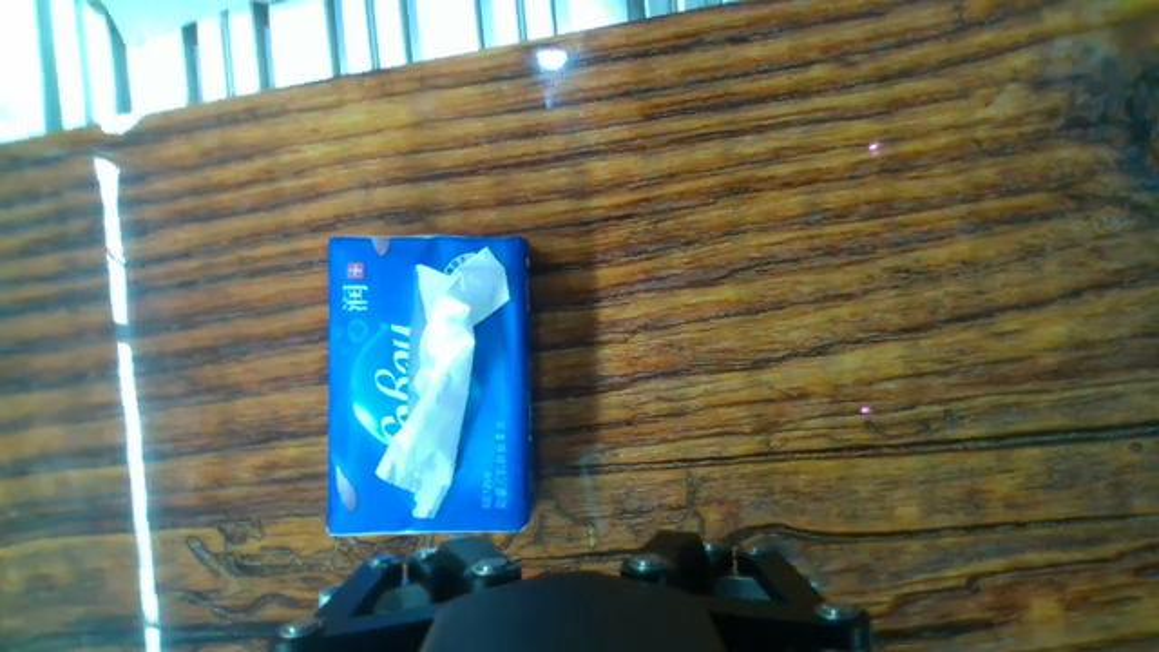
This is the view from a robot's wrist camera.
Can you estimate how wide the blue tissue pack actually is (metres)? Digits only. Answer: 0.093
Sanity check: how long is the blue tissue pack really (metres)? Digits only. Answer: 0.139
